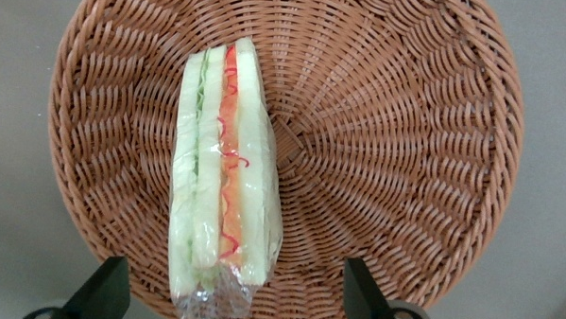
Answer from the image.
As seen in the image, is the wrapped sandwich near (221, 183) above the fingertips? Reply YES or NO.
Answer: YES
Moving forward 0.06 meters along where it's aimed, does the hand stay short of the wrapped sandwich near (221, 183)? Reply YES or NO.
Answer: NO
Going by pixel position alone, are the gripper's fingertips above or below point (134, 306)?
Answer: above
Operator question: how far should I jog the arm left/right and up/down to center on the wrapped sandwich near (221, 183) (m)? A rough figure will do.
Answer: 0.01 meters left; 0.03 meters up
